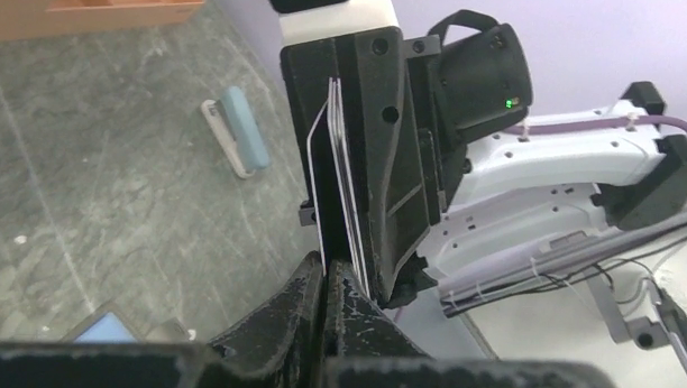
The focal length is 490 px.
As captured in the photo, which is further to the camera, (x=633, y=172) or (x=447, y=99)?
(x=633, y=172)

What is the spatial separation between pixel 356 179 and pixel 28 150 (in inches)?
12.59

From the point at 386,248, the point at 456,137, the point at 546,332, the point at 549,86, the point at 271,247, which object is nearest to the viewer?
the point at 386,248

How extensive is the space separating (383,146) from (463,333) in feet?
2.725

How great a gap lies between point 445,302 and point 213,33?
61.9 cm

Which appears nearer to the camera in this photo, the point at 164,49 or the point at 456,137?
the point at 456,137

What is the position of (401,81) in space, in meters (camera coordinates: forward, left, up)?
(0.218, -0.026, 0.050)

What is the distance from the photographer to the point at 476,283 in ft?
2.930

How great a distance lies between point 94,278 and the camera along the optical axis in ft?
1.271

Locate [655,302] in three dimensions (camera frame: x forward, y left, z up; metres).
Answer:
(0.769, -0.505, -0.176)

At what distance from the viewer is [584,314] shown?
3.408 feet

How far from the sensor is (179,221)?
1.592ft

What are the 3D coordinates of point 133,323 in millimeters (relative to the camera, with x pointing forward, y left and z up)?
(397, 173, -107)

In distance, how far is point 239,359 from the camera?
6.9cm

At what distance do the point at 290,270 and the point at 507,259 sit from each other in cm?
46.1

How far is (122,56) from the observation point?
20.59 inches

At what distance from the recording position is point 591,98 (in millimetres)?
728

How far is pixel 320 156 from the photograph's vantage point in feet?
0.732

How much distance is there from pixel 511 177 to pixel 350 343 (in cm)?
33.8

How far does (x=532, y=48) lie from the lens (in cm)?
71.1

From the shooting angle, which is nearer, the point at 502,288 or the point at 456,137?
the point at 456,137

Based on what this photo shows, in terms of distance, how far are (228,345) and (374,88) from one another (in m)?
0.161

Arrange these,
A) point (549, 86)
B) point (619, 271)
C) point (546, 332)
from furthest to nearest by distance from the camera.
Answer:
point (546, 332) > point (619, 271) > point (549, 86)
